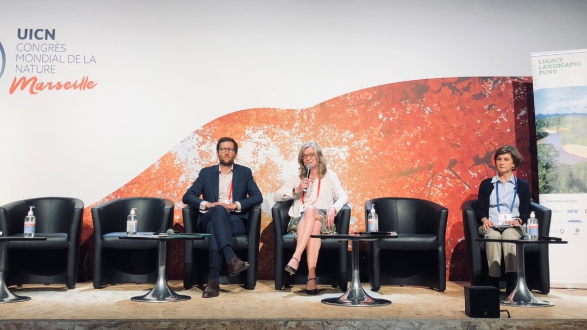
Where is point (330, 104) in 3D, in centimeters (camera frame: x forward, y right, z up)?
(522, 36, 59)

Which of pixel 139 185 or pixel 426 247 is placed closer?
pixel 426 247

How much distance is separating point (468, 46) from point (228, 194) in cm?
276

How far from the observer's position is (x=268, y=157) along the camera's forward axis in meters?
5.17

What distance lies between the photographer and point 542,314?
3219mm

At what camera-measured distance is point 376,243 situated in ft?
14.2

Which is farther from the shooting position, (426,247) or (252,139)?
(252,139)

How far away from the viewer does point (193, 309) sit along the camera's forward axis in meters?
3.35

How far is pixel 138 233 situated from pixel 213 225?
64 cm

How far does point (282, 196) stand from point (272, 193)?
56 centimetres

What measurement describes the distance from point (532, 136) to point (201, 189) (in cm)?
318

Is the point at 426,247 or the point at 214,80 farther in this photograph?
the point at 214,80

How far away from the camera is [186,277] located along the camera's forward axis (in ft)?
14.2

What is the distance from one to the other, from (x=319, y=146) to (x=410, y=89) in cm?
109

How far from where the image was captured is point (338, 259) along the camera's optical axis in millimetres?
4363

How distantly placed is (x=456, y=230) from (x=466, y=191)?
381mm

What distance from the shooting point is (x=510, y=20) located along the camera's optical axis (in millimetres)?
5312

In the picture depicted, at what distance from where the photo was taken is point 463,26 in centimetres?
532

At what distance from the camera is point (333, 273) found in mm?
4582

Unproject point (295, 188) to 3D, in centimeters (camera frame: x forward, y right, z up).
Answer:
(464, 2, -20)

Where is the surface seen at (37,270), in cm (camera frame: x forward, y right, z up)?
(460, -220, -91)
